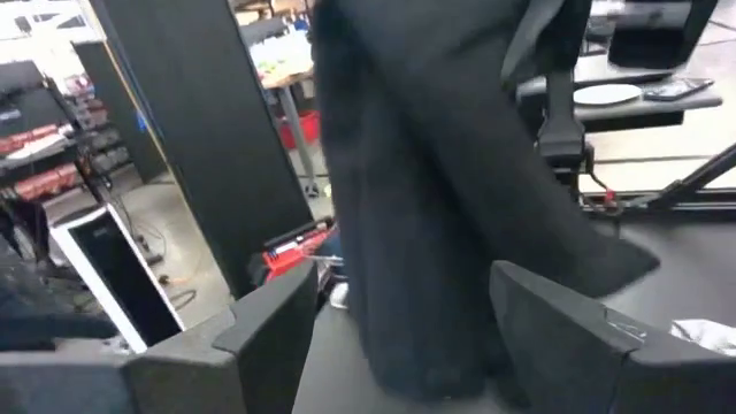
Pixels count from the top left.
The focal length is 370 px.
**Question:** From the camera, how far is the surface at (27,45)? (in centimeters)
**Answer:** Depth: 408.8 centimeters.

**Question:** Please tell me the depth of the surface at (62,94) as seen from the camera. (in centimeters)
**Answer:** Roughly 244.8 centimeters.

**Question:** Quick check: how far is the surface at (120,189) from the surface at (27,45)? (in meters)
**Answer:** Straight line: 1.779 meters.

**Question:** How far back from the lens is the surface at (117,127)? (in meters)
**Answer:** It's 4.585 meters away.

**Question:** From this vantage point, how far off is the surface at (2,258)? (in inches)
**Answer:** Roughly 82.9 inches from the viewpoint.

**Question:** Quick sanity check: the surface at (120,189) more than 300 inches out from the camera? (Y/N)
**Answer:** N.

